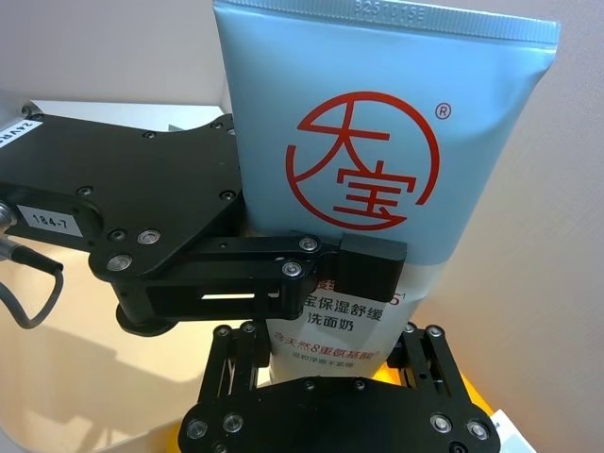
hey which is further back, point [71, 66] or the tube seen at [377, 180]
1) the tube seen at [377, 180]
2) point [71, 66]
2)
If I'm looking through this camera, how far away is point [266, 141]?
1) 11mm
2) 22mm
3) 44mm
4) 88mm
4)
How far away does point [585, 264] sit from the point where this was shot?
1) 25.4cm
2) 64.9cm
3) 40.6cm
1)
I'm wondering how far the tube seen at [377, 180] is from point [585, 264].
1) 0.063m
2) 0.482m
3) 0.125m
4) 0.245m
4)
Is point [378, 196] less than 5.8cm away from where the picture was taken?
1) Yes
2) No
2)
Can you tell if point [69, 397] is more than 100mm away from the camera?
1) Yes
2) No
1)
